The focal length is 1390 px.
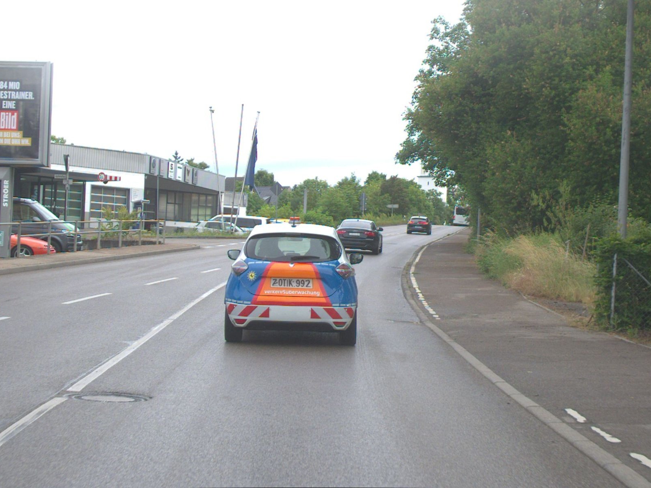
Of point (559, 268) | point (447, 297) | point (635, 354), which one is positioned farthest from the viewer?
point (559, 268)

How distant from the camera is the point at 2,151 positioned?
37.9m

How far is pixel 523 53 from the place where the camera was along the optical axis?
4282 cm

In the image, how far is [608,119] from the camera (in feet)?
128

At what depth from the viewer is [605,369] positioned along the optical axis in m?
15.2

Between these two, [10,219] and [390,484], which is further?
[10,219]

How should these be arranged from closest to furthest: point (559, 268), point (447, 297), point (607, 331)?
point (607, 331) < point (447, 297) < point (559, 268)

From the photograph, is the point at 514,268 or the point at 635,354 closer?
the point at 635,354

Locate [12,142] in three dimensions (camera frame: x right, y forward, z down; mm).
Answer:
(-8542, 37905, -2752)

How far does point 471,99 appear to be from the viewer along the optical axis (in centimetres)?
4508

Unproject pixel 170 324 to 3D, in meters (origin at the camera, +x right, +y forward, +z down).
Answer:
(-2.19, 19.69, 1.13)

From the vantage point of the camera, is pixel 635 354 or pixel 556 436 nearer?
pixel 556 436

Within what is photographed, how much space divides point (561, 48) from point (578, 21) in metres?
1.87

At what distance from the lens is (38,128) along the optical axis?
124 ft

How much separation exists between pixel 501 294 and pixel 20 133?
15.2 metres

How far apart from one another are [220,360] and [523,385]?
11.3 ft

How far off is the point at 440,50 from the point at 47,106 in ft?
120

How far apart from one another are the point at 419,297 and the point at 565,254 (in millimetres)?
5192

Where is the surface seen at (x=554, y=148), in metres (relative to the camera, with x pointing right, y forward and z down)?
(6.95, 42.41, -2.89)

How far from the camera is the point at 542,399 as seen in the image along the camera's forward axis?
40.5ft

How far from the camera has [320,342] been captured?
695 inches

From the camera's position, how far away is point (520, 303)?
27403mm

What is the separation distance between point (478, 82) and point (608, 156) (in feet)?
23.6
